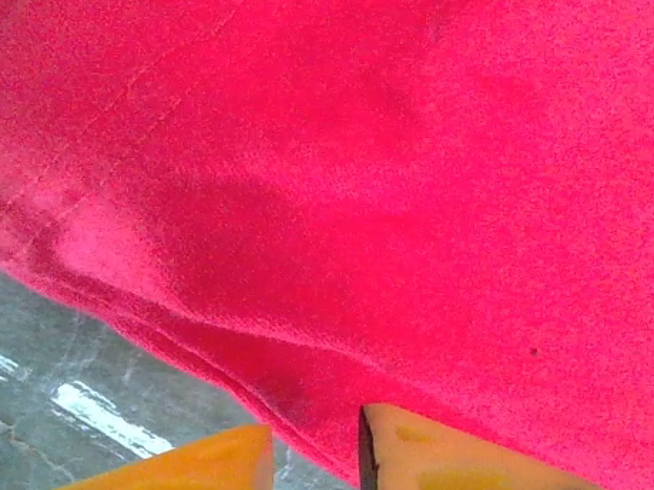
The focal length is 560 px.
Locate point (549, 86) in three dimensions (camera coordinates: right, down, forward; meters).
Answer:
(0.045, -0.032, 0.115)

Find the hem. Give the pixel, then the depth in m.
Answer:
(287, 398), 0.114 m

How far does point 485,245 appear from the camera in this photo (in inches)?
4.78

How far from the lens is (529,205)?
122 mm

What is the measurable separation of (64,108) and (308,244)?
5.0 centimetres

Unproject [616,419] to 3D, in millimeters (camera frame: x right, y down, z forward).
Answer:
(68, 41, 134)

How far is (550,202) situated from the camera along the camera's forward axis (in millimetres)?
123

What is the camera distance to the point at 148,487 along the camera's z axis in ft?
0.233

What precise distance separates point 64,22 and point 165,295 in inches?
1.93

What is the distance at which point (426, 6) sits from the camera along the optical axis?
0.342 feet

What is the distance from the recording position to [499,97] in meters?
0.113

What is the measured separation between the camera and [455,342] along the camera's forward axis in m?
0.122

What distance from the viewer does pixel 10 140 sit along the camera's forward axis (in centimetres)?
8.9

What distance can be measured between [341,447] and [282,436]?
0.013m

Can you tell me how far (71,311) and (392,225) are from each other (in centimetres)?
6.4

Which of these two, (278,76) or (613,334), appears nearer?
(278,76)

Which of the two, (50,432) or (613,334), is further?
(613,334)
